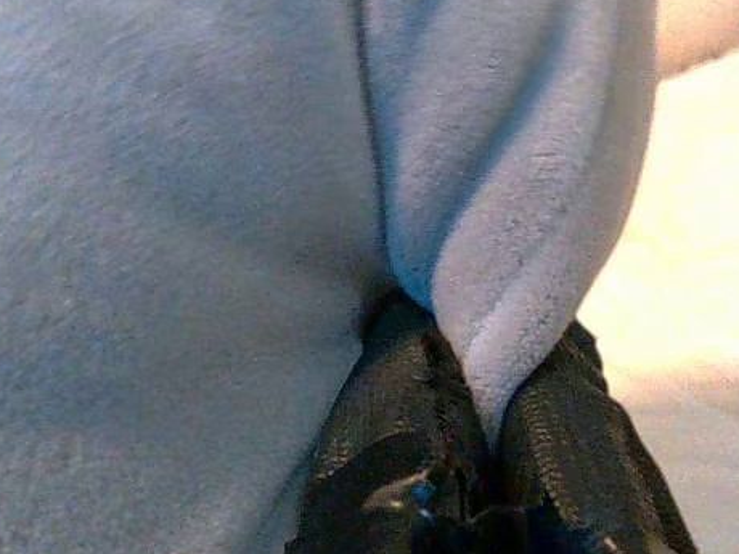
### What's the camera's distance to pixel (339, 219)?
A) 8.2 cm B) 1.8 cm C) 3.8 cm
A

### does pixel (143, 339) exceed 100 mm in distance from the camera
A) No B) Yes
A

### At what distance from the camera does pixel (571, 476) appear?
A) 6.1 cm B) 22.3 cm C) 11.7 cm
A

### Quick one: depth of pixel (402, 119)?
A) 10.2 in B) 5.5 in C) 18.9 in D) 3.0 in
D

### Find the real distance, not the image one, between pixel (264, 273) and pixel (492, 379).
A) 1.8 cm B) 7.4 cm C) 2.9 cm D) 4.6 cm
C

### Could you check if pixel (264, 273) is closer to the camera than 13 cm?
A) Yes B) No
A

